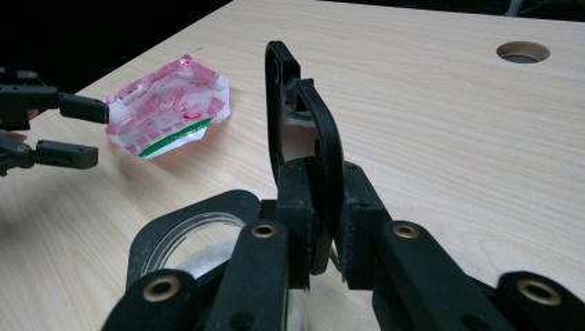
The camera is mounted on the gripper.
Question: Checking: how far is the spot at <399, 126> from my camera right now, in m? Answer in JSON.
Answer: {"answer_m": 0.295}

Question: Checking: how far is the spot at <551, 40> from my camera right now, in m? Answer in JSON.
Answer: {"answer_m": 0.341}

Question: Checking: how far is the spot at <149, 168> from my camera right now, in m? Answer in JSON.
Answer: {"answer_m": 0.324}

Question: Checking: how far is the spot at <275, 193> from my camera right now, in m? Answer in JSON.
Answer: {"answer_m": 0.266}

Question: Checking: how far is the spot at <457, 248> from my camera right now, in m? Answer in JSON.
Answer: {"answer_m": 0.205}

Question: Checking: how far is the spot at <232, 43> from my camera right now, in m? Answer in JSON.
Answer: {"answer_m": 0.497}

